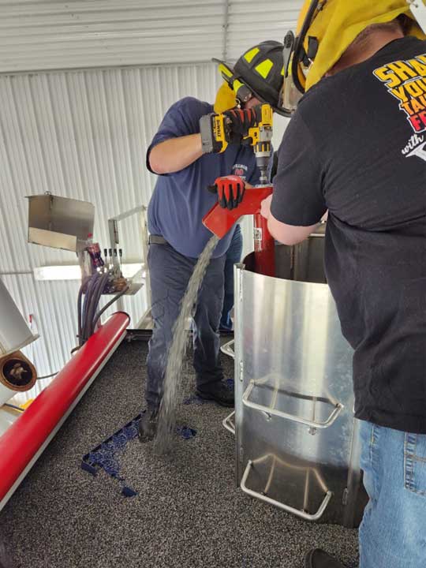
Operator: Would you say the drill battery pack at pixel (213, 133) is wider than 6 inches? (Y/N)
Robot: N
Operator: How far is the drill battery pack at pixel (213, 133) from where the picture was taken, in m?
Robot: 1.643 meters
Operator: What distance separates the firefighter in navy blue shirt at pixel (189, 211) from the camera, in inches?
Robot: 76.9 inches
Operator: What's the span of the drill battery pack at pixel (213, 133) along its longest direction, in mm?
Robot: 133 millimeters
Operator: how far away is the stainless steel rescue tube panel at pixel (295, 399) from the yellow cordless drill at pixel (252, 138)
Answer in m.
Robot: 0.884 meters
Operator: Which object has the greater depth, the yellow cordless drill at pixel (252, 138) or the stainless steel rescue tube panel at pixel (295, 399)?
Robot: the yellow cordless drill
